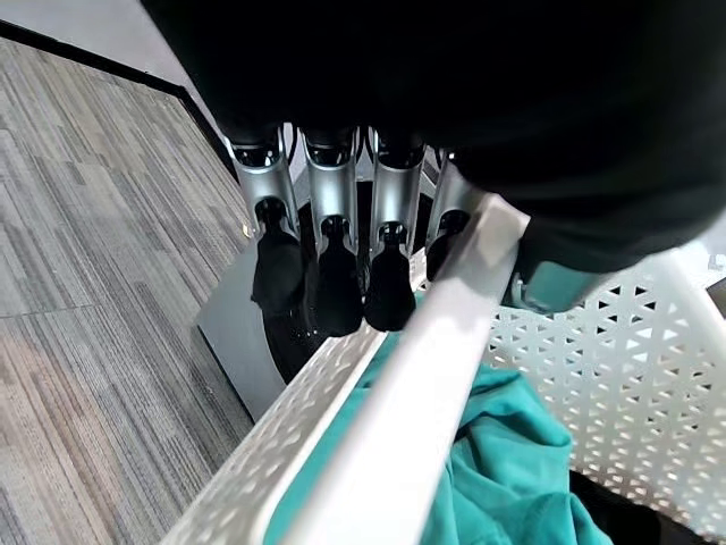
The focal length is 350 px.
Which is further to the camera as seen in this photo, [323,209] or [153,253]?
[153,253]

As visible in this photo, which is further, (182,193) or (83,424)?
(182,193)

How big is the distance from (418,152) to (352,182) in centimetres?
2.5

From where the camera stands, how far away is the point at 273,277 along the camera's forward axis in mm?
112

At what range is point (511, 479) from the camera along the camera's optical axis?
0.18 metres

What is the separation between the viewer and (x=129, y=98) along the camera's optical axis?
1.23 meters

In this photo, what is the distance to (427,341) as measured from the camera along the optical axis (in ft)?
0.23

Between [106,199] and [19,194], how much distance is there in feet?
0.56

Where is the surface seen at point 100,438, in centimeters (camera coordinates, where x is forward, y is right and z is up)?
(59.5, -45.2, -24.5)

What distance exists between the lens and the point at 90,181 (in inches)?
35.66

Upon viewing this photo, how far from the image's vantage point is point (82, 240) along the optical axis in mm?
792

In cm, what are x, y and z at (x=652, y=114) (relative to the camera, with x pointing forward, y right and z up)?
(4.6, 3.6, 2.3)

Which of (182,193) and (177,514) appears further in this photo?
(182,193)

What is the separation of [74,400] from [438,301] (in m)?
0.76

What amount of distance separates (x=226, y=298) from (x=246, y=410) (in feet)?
0.86

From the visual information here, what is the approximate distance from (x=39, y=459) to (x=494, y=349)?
681 mm

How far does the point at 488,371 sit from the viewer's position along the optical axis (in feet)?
0.72

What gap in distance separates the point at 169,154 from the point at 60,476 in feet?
3.29

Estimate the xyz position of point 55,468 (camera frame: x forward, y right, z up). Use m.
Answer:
(0.534, -0.477, -0.266)

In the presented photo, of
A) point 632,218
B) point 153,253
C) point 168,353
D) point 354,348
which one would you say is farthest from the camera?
point 153,253

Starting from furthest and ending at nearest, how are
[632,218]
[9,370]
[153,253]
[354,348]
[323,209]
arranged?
[153,253] → [9,370] → [354,348] → [323,209] → [632,218]

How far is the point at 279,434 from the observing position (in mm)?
118

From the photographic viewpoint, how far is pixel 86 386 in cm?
62.8
